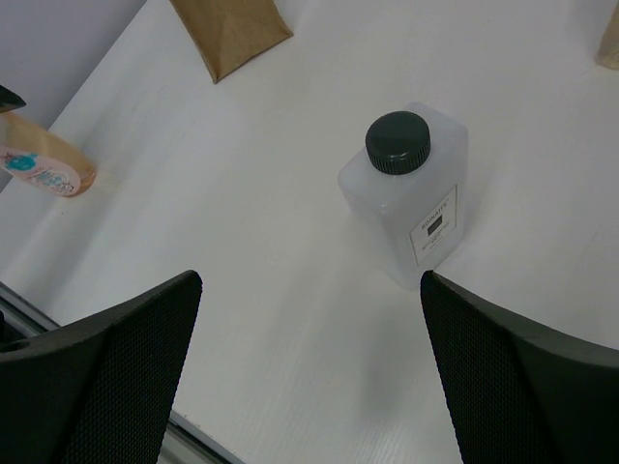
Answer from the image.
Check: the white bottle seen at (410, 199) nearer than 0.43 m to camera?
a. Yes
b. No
a.
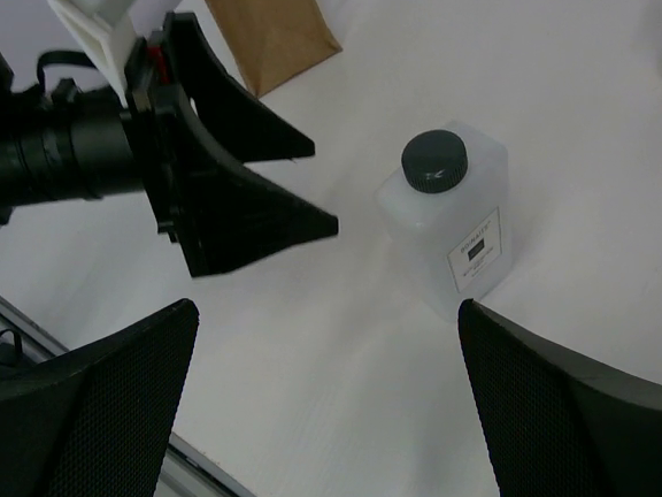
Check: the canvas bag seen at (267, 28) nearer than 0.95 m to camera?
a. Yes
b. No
a.
